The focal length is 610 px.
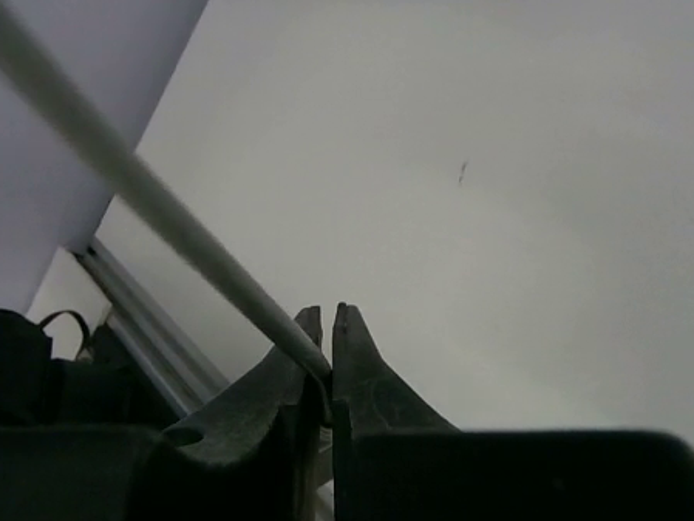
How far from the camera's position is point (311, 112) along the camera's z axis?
44.8 centimetres

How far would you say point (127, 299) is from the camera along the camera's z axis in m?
0.564

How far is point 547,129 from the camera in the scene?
0.301 m

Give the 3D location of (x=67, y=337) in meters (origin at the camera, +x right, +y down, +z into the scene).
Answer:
(-0.280, 0.077, 0.615)

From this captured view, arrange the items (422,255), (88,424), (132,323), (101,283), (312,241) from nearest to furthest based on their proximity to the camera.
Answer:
(422,255) → (312,241) → (88,424) → (132,323) → (101,283)

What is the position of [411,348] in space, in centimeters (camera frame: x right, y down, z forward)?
(3.4, 4.6, 32.0)

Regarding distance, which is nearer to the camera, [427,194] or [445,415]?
[445,415]

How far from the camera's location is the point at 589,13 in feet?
0.996

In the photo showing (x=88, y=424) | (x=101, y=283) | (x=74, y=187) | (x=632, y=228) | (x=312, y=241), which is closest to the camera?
(x=632, y=228)

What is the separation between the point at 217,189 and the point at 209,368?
153 mm

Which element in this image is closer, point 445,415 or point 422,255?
point 445,415

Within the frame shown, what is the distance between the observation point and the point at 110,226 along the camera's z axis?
0.642 meters

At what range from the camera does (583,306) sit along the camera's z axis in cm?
26.3

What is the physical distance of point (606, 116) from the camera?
28.1 cm

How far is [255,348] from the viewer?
0.411m

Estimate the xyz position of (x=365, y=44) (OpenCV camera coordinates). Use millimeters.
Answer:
(13, -153, 427)

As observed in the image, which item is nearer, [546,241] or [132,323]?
[546,241]

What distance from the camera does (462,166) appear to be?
333mm

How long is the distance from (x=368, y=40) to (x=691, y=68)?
0.225 m

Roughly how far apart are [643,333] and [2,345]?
38.7 centimetres

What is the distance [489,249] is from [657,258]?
8.1 cm

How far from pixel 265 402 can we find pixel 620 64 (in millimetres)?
266

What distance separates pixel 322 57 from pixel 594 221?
10.48 inches
